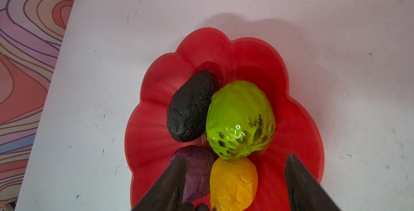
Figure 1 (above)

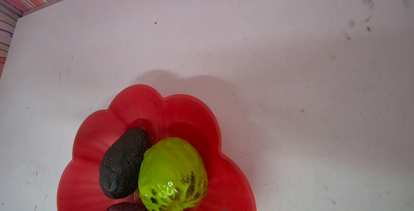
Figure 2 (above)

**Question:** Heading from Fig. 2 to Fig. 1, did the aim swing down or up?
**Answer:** Down.

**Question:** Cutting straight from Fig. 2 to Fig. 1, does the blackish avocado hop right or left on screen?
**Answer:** Right.

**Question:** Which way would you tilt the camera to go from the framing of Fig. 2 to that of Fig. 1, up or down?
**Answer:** Down.

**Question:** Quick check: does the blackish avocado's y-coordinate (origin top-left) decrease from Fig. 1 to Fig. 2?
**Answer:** No.

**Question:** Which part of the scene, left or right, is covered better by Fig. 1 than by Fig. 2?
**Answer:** Left.

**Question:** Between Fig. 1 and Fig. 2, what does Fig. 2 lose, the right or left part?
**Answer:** Left.

